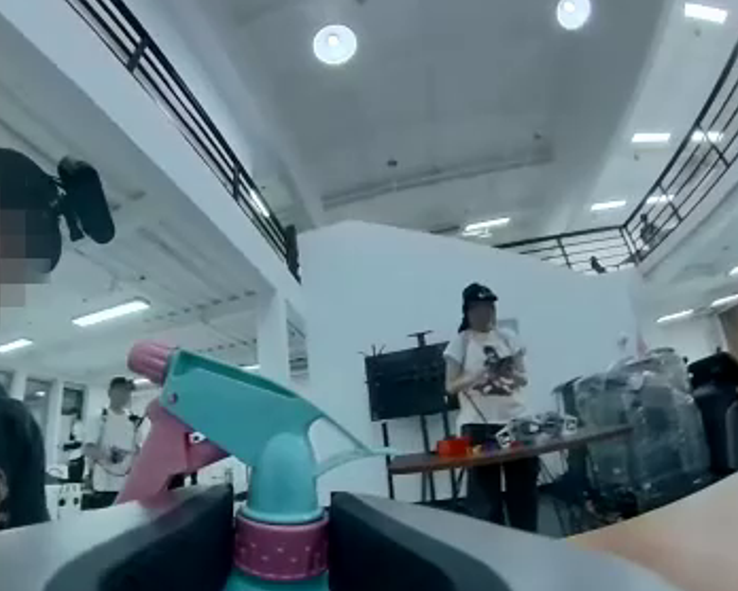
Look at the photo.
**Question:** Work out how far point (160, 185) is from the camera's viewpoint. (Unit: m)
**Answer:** 1.67

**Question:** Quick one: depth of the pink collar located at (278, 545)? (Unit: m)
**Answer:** 0.08

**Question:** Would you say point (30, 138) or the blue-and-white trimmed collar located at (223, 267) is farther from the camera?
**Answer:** blue-and-white trimmed collar not found

